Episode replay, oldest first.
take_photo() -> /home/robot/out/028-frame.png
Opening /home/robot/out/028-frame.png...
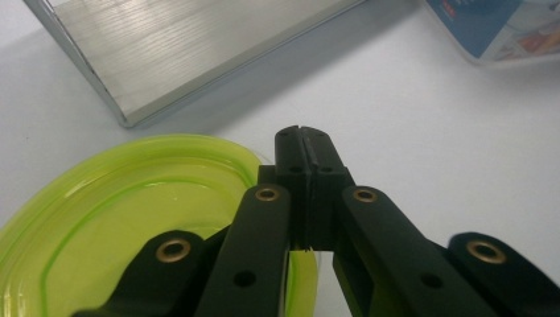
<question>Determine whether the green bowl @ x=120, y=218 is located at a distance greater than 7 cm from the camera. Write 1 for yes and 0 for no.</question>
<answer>1</answer>
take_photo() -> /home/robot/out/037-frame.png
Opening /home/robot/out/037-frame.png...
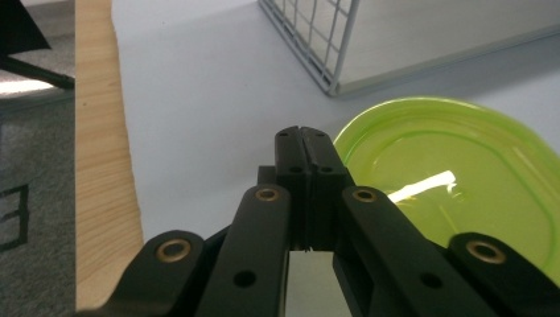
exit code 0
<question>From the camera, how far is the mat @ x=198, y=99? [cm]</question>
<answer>21.6 cm</answer>
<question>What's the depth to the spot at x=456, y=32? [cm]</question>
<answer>25.8 cm</answer>
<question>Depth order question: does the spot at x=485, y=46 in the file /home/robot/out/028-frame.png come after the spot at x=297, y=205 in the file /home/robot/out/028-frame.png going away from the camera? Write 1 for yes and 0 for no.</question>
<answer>1</answer>
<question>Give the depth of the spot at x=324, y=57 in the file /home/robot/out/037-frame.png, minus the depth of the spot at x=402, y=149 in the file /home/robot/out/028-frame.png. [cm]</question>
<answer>4.3 cm</answer>
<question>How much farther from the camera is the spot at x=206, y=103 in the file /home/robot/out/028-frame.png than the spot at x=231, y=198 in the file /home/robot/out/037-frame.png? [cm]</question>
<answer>3.1 cm</answer>
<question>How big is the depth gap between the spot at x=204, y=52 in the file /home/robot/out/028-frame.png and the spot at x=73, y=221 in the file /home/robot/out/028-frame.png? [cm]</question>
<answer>6.9 cm</answer>
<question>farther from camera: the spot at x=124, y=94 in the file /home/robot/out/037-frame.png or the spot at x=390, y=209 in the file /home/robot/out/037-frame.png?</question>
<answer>The spot at x=124, y=94 in the file /home/robot/out/037-frame.png</answer>
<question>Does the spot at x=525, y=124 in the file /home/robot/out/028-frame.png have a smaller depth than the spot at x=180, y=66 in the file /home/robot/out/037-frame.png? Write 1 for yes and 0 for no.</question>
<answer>1</answer>
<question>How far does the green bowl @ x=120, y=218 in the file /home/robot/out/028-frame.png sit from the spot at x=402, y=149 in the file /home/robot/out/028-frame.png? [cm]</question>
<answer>17.2 cm</answer>
